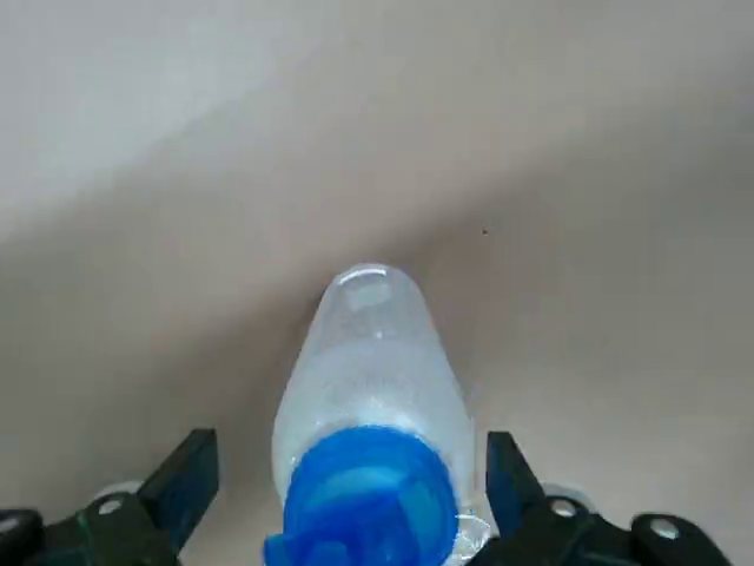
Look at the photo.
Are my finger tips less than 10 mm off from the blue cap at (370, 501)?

No

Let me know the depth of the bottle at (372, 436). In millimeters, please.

It's 155 mm away.

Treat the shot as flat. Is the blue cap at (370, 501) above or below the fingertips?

In the shot, the blue cap at (370, 501) is below the fingertips.

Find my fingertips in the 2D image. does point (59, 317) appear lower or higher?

Point (59, 317) is higher in the 2D image.

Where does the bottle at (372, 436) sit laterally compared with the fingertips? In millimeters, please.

Approximately 6 mm to the right.

